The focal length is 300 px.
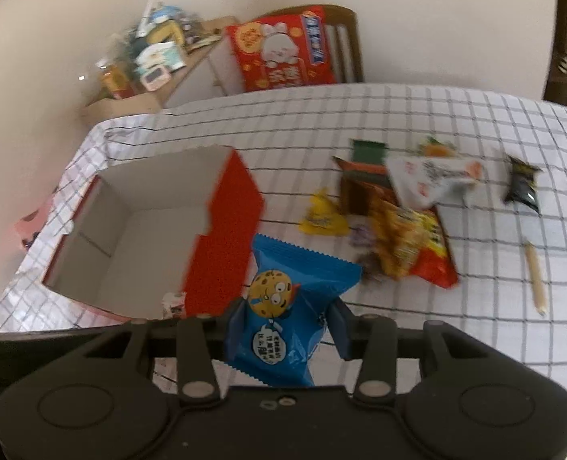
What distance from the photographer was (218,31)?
0.929m

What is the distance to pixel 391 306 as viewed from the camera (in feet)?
0.946

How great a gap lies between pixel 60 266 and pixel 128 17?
3.434 feet

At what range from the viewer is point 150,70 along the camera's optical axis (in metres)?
0.726

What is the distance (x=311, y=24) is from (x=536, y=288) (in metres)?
1.008

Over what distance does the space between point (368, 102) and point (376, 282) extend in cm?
33.4

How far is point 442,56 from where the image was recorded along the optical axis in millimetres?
886

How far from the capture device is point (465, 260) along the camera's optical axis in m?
0.287

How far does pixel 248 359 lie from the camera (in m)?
0.125

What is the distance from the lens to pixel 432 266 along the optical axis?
0.265 metres

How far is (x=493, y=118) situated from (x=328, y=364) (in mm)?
455

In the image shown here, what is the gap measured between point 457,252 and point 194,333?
30.6 cm

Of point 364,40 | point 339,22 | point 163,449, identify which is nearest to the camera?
point 163,449

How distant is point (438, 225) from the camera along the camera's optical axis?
280mm

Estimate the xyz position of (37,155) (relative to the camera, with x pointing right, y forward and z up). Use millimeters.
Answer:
(-724, 637, 221)

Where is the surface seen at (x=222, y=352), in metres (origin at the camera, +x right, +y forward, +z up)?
(-0.020, 0.089, -0.039)

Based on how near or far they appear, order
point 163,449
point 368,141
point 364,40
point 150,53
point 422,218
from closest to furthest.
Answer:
1. point 163,449
2. point 422,218
3. point 368,141
4. point 150,53
5. point 364,40

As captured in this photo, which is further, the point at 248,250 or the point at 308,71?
the point at 308,71

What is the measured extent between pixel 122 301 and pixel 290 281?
0.365 metres

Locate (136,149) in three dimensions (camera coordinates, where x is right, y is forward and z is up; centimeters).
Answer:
(-34.9, 63.2, 19.1)

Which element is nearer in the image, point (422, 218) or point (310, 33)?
point (422, 218)

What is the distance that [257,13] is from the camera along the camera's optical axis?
0.938 meters

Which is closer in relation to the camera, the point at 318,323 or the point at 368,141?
the point at 318,323
